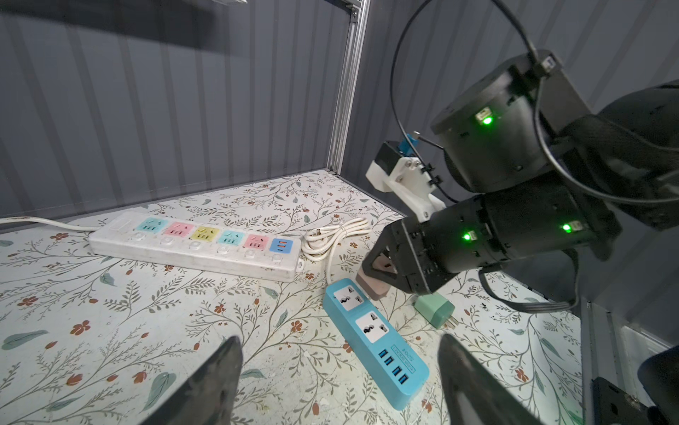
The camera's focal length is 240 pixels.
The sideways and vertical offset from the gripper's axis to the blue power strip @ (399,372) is 2.7 in right and 7.2 in down.
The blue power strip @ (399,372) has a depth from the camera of 10.5 in.
